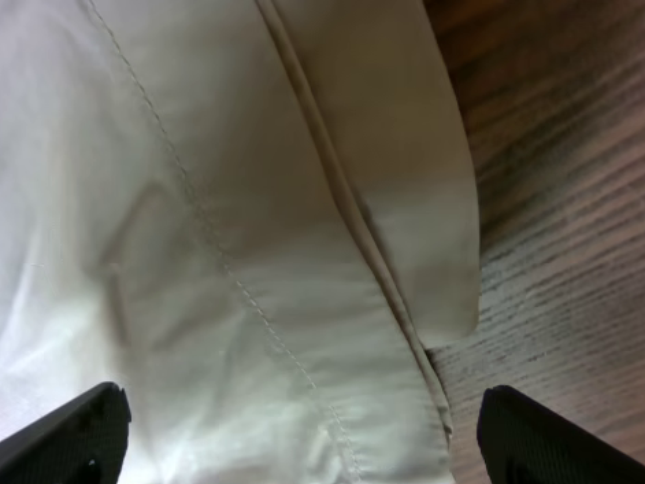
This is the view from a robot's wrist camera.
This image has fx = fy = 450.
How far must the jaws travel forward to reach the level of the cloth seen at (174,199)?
28 mm
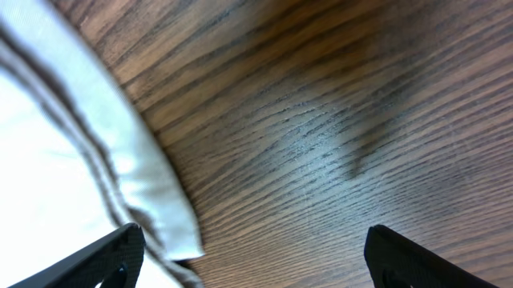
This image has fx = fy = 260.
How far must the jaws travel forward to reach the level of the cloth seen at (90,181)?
38 mm
